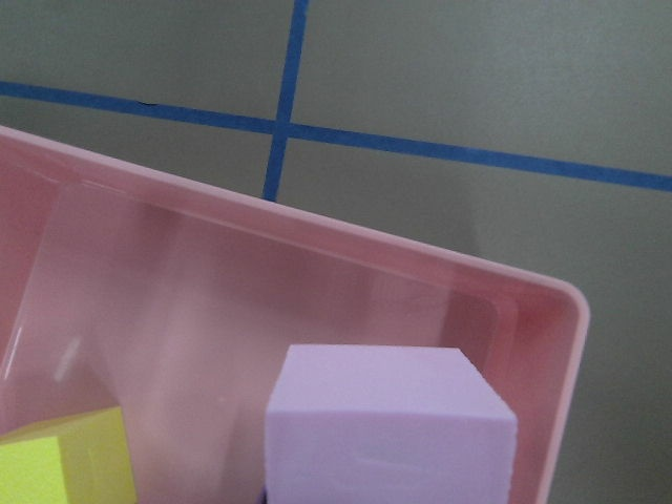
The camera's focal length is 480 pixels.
depth from camera for the point at (647, 379)
(Unit: cm) -> 29.3 centimetres.
Depth of the point at (326, 140) from the viewer? (Unit: cm) -> 32.2 centimetres.
distance camera the point at (9, 391)
(Unit: cm) -> 32.0 centimetres.
Where along the depth axis is the point at (371, 187), counting from the camera? (Unit: cm) -> 31.6 centimetres.
Checking: how far is the point at (315, 310) from my camera right now? (Unit: cm) -> 30.9 centimetres.
